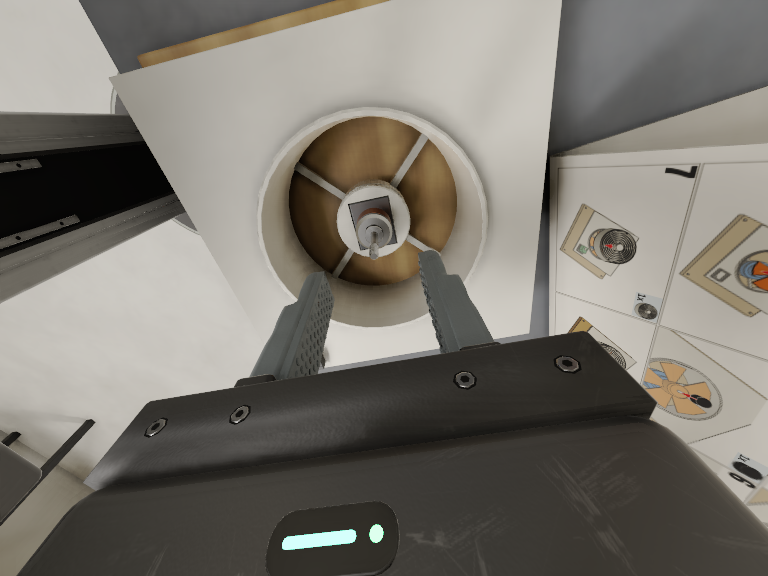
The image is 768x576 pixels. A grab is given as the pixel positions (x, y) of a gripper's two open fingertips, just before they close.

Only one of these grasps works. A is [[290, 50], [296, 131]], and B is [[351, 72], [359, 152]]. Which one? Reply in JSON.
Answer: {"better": "B", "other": "finger_hits_object"}

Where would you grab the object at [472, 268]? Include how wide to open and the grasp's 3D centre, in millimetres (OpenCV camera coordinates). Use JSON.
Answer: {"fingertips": [[355, 84], [361, 140]], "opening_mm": 27, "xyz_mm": [-14, -99, 156]}

